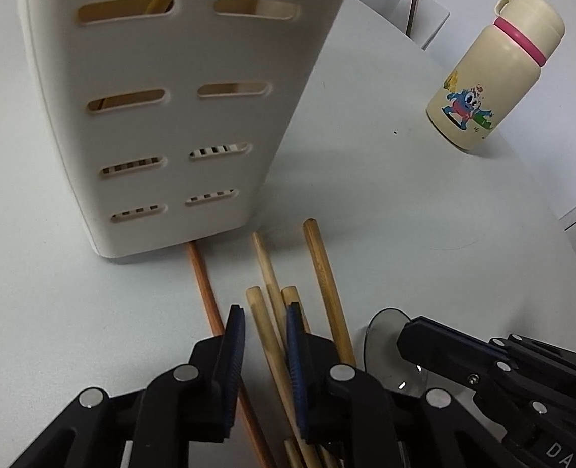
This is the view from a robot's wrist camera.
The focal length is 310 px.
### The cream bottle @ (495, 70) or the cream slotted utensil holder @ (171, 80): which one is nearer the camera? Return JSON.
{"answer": "cream slotted utensil holder"}

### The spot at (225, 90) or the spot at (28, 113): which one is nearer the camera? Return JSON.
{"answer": "spot at (225, 90)"}

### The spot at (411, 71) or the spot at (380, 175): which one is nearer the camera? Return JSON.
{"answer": "spot at (380, 175)"}

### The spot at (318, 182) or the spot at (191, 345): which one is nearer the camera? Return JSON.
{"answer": "spot at (191, 345)"}

